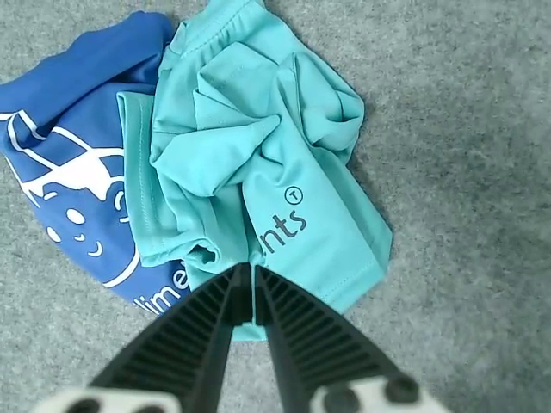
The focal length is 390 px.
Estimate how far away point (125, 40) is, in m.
0.248
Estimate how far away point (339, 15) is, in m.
0.263
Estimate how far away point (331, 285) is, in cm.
24.0
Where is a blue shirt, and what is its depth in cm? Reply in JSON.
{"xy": [60, 155], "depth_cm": 22.4}
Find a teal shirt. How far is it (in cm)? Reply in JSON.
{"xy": [259, 164], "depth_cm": 22.9}
